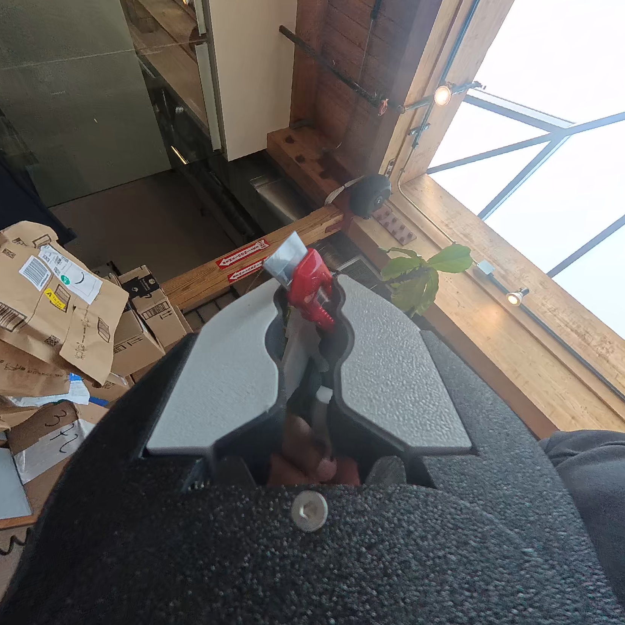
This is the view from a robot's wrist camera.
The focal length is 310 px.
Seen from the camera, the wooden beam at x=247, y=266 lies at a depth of 2.422 meters.
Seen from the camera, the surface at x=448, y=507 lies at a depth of 0.051 meters.
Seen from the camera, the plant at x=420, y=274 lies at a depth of 1.704 meters.
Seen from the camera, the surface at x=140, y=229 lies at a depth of 4.879 meters.
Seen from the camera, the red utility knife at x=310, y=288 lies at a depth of 0.123 meters.
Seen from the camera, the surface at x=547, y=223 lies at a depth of 2.872 meters.
